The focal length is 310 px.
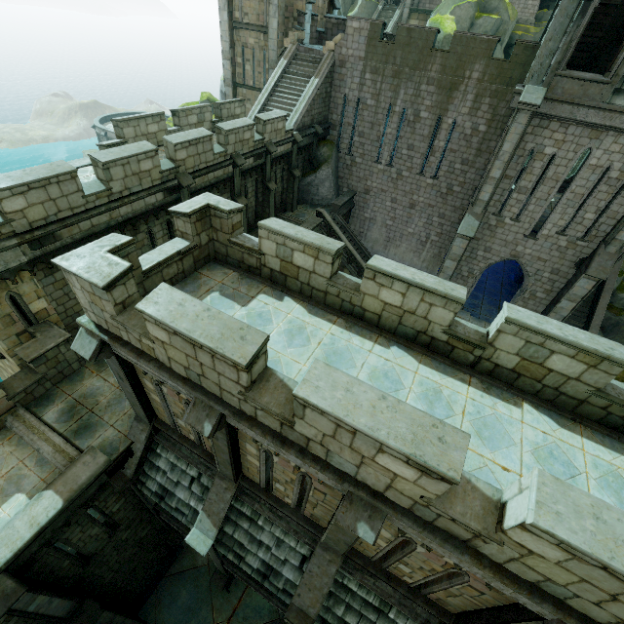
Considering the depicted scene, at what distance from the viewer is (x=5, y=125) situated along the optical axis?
229 ft

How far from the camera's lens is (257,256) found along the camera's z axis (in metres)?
7.99

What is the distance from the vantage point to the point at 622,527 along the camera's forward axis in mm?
3340

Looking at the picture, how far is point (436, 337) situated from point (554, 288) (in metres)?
16.7

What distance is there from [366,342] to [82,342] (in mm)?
6140

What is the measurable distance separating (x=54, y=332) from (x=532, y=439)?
13436 mm

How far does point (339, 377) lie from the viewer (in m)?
4.35

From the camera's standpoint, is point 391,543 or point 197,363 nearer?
point 197,363

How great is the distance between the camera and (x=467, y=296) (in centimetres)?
2166

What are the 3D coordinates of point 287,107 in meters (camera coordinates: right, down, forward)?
(-1.57, -12.93, 19.75)

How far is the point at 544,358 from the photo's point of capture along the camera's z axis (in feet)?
19.3

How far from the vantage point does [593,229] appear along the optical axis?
1611 cm

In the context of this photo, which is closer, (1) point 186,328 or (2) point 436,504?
(2) point 436,504

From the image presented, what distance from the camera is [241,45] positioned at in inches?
907

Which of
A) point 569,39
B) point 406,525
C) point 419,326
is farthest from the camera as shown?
point 569,39

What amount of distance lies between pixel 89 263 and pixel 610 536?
823 cm

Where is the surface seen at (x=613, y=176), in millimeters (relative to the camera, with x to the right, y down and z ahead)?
(14175, -6343, 14656)

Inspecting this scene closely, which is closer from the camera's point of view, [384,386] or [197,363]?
[197,363]

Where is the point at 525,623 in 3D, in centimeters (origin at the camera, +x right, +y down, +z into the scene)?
(333, 487, 488)

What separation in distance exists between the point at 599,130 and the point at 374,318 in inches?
616

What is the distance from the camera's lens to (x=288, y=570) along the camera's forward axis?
8578mm

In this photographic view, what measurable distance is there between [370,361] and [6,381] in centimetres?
1114

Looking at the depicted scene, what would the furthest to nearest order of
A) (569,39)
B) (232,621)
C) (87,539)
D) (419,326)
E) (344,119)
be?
(344,119), (232,621), (569,39), (87,539), (419,326)
